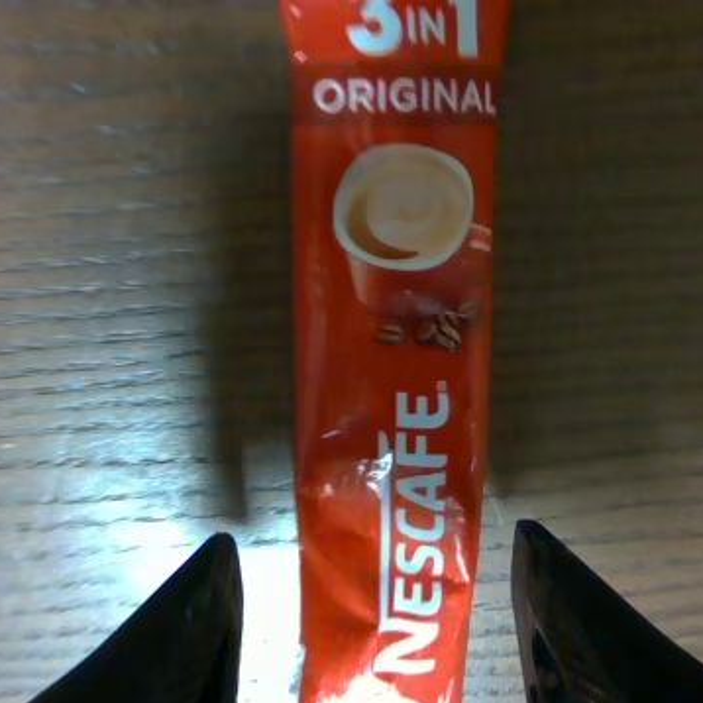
Estimate the camera's range to the red packet at (395, 57).
a. 78 millimetres
b. 153 millimetres
a

Looking at this wrist-camera photo, should the end effector go up or down to be pointed right at the red packet at (395, 57)?
a. down
b. up
b

lateral offset of the red packet at (395, 57) from the gripper fingers (mm)?
right 4 millimetres

